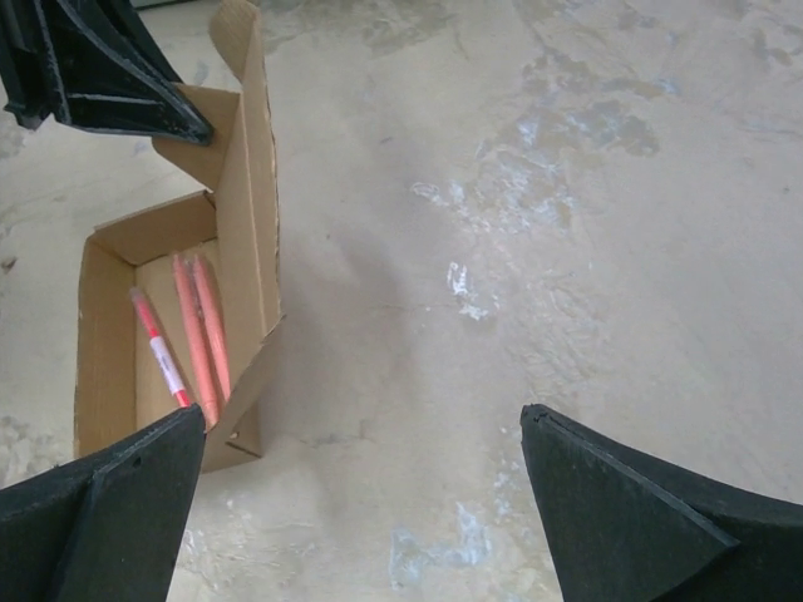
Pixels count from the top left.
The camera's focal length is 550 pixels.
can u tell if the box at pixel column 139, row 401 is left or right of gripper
Left

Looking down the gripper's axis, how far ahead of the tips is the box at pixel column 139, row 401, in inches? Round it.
6 in

